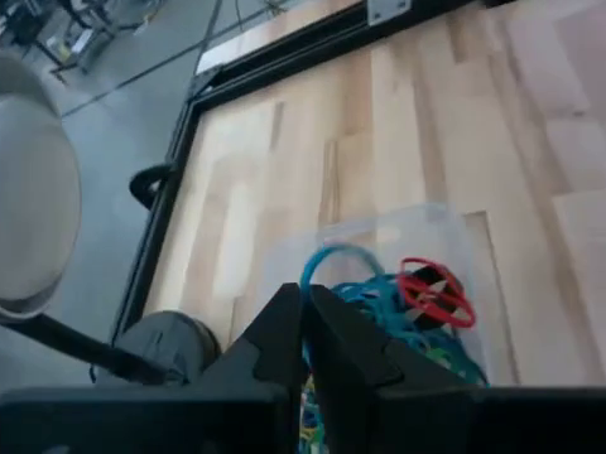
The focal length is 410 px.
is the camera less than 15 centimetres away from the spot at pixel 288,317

Yes.

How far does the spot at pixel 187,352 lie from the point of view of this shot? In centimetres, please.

Roughly 35 centimetres from the viewpoint.

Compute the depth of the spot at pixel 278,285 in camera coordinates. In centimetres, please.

Depth: 39 centimetres.

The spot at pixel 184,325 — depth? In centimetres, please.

Its depth is about 37 centimetres.

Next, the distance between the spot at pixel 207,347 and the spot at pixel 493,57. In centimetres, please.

My estimate is 39 centimetres.

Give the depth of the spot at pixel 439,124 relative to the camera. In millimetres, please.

About 401 millimetres from the camera.

